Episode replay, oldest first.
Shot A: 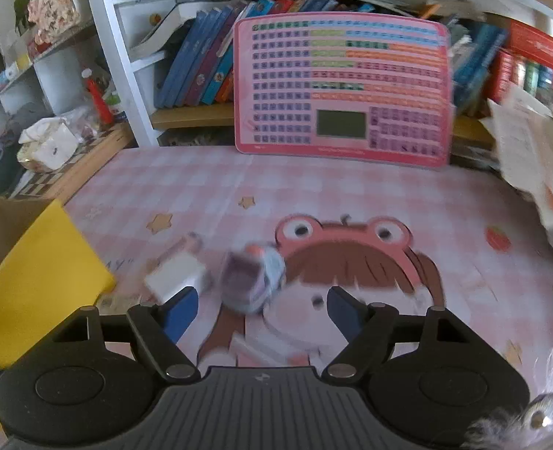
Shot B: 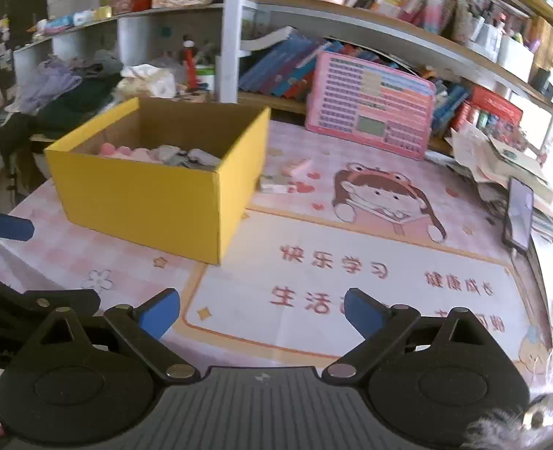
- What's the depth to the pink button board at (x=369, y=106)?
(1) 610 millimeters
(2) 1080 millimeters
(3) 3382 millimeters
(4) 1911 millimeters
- 1
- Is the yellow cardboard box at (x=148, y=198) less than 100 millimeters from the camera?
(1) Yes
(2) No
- 2
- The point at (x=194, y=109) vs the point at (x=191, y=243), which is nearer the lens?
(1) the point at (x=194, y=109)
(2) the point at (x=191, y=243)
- 2
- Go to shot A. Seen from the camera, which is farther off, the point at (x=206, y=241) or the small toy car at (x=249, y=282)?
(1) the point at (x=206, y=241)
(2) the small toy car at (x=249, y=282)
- 1
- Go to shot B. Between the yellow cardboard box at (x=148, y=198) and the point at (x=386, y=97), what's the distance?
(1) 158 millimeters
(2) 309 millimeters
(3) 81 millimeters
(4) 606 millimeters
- 4
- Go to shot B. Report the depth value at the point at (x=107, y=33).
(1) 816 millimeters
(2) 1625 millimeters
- 1
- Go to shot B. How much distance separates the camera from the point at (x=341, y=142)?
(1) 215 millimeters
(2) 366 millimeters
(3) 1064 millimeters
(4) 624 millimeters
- 4
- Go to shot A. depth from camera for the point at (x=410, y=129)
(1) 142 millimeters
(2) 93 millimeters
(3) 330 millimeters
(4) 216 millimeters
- 3
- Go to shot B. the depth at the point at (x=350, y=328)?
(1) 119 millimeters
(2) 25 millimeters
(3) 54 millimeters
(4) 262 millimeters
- 4
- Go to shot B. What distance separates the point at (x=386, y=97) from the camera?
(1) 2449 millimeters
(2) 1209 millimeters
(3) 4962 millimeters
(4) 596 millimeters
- 4
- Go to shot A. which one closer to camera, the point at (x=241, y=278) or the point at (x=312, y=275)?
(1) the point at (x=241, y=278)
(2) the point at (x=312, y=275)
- 1
